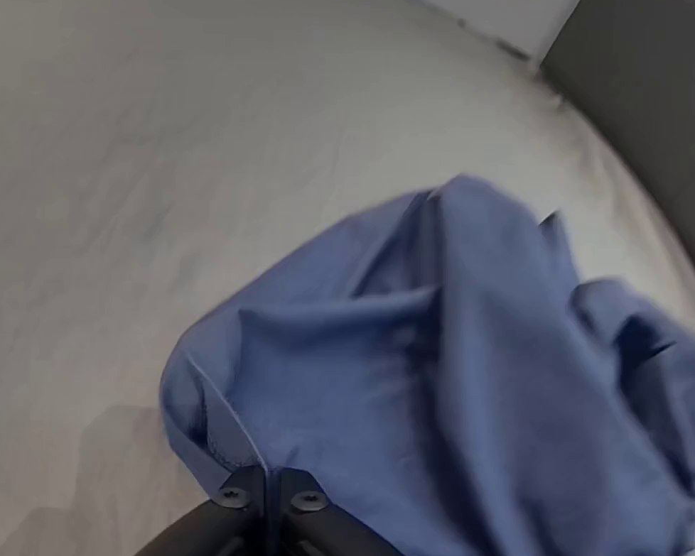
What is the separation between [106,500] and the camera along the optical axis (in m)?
0.105

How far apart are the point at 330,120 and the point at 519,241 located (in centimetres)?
17.4

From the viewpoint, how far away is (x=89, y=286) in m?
0.146

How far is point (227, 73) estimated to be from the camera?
295 millimetres

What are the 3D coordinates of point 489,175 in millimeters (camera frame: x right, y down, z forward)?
(142, -100, 380)

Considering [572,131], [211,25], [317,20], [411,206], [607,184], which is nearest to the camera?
[411,206]

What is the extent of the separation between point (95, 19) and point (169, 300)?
0.334 m

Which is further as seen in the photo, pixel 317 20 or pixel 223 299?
pixel 317 20

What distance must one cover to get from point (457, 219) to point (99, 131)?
217 millimetres

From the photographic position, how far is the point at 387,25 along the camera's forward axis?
0.627 m

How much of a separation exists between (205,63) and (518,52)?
1306 mm

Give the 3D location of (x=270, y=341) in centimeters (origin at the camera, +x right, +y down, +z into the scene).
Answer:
(-3.1, 2.6, 15.9)

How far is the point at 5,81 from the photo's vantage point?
0.192 m

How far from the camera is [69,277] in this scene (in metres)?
0.143

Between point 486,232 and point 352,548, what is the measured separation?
19.6 centimetres

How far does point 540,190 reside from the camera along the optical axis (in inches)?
16.84

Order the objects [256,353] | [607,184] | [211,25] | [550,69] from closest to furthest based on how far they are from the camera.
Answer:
[256,353] < [211,25] < [607,184] < [550,69]

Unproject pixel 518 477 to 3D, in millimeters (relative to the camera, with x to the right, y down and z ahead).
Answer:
(80, 88, 160)

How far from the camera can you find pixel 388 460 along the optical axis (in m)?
0.157

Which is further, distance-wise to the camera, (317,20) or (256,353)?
(317,20)

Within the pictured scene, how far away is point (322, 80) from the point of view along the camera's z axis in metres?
0.355

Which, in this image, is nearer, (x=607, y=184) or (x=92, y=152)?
(x=92, y=152)

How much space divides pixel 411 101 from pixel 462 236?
0.254 m
